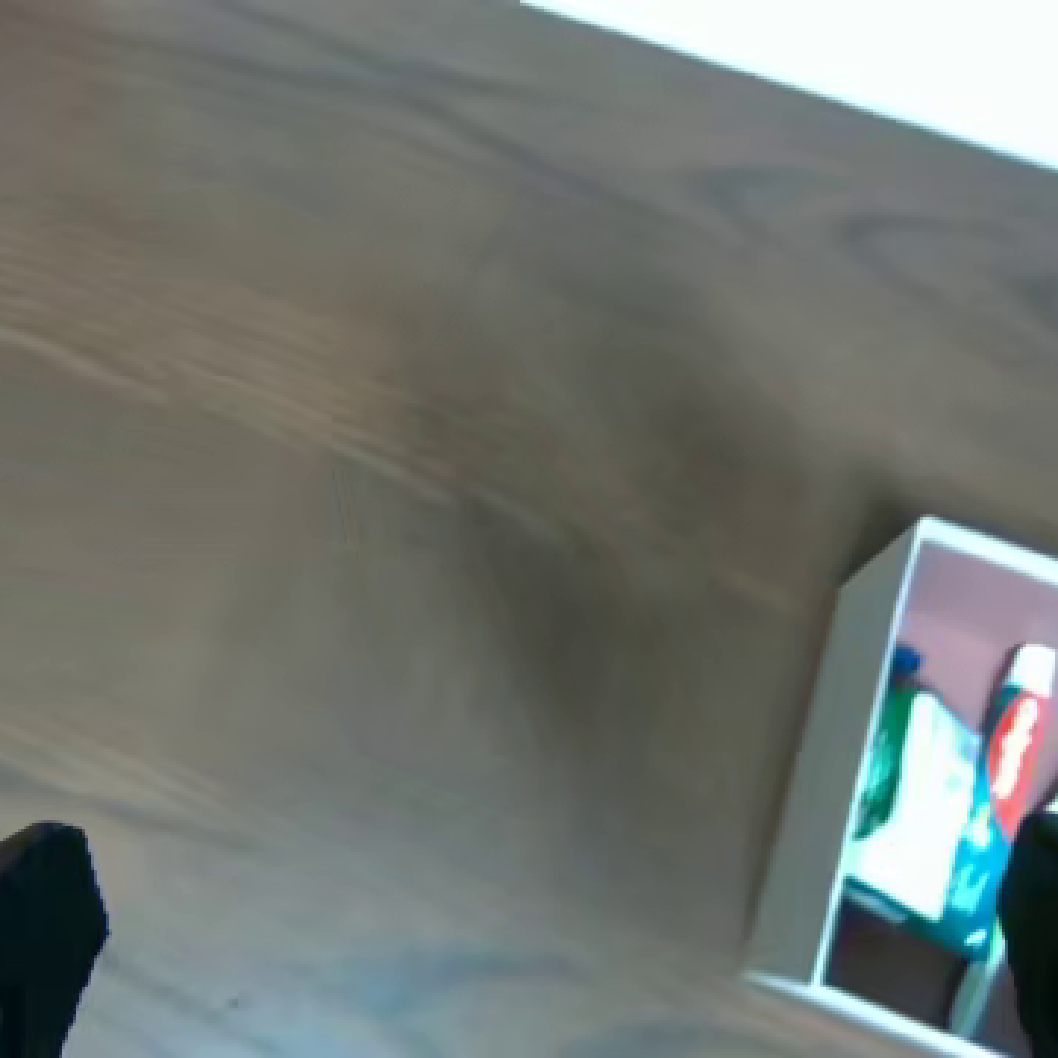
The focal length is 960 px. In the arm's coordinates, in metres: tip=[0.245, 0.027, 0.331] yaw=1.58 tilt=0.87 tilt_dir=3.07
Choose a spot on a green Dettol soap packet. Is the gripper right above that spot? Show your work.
Green Dettol soap packet: at (927, 853)
Where the gripper would land: (449, 924)
Error right in the picture ~ 0.197 m
Error up in the picture ~ 0.028 m
Picture right, in the arm's axes = (cos(yaw), sin(yaw)) = (cos(1.58), sin(1.58)) = (-0.009, 1.000)
Picture up, in the arm's axes = (-sin(yaw), cos(yaw)) = (-1.000, -0.009)
Move = error right * picture right + error up * picture up = 0.197 * (-0.009, 1.000) + 0.028 * (-1.000, -0.009) = (-0.030, 0.197) m
New position = tip + move = (0.245, 0.027) + (-0.030, 0.197) = (0.215, 0.224) m
Length of the move = sqrt((-0.030)**2 + 0.197**2) = 0.199 m
Lined up (within 0.02 m)? 0.199 >= 0.02, so no
